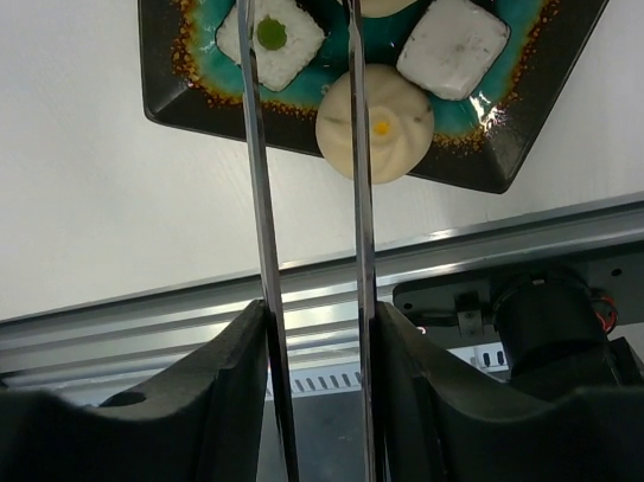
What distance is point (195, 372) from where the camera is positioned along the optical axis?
87 mm

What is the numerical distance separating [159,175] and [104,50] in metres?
0.080

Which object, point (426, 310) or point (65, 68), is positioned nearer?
point (65, 68)

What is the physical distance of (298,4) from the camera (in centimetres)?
20.6

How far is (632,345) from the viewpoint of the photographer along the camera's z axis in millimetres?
353

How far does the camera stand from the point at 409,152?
228 millimetres

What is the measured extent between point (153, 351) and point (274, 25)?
1.026ft

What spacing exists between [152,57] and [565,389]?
0.262m

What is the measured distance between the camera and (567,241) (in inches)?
12.01

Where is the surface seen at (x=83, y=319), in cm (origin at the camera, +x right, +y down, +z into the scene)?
(-20.6, 6.8, 39.9)

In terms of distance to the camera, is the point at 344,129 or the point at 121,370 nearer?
the point at 344,129

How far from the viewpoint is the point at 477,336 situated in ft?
1.161

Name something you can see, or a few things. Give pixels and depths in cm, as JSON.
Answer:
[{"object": "beige bun", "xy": [384, 128], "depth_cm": 21.8}, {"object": "dark plate", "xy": [169, 91], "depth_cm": 24.6}, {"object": "metal rail", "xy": [480, 232], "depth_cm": 31.9}, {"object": "white cube", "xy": [287, 47], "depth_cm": 21.8}]

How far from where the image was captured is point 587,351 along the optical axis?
0.237m

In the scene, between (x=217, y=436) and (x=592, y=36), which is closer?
(x=217, y=436)

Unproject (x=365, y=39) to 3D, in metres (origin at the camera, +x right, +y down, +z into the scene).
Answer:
(0.022, -0.100, 0.232)

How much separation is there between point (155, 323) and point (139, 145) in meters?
0.169

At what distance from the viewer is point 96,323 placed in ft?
1.311
